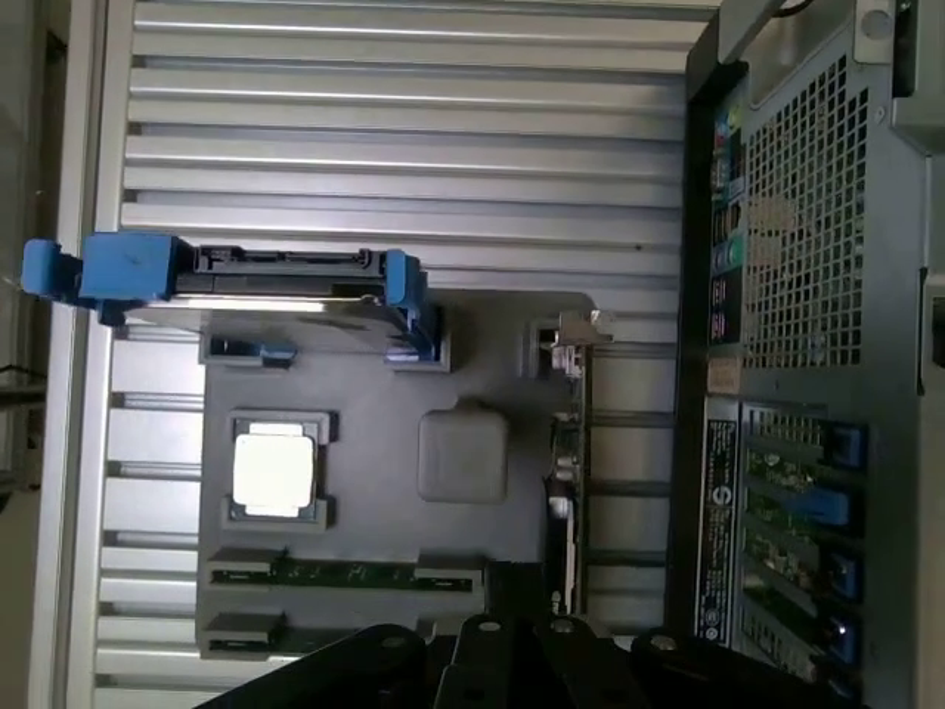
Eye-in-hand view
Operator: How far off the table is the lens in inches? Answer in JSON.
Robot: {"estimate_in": 13}
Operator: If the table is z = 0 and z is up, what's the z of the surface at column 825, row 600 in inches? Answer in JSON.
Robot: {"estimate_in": 5}
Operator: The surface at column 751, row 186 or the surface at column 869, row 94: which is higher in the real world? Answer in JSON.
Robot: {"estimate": "surface at column 869, row 94"}
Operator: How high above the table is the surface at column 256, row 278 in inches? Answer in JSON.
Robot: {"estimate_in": 6}
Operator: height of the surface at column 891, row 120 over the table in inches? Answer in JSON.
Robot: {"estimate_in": 6}
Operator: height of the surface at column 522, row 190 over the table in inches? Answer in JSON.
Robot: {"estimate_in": 0}
